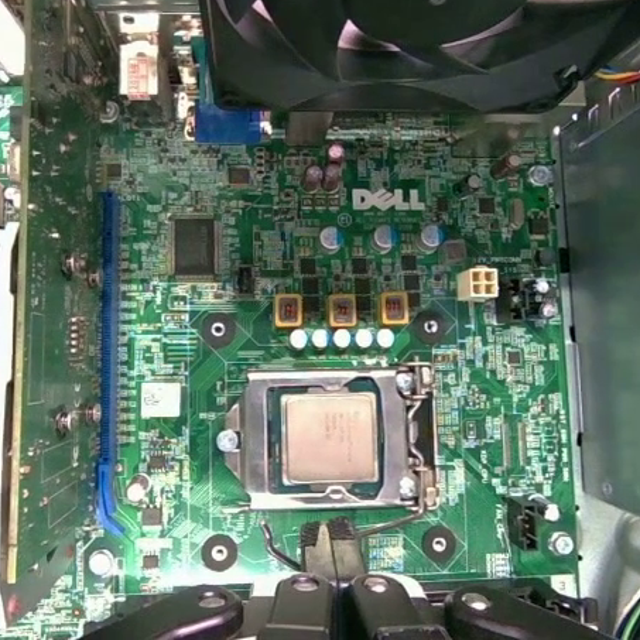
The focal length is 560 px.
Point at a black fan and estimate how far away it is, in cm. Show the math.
Pixel: (307, 36)
Opposite edges: (206, 36), (637, 36)
Apparent span = 637 - 206 = 431 px
Physical span ≈ 9.3 cm
Distance from the camera = focal length · physical span / apparent span = 560 · 9.3 / 431 = 12.1 cm
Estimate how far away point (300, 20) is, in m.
0.128
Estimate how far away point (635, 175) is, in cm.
17.6
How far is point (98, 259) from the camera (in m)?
0.177
